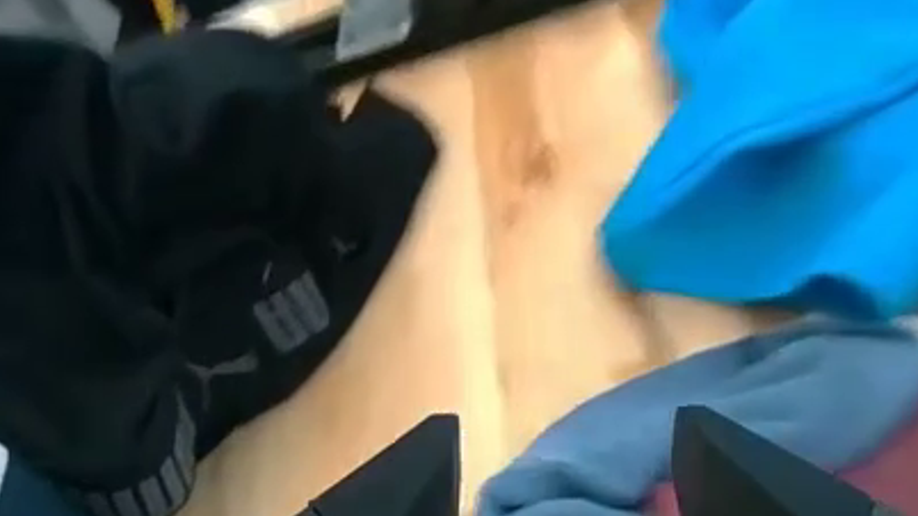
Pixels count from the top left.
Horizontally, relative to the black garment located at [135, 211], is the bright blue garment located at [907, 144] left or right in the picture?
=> Right
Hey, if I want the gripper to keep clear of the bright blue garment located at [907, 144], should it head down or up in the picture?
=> Down
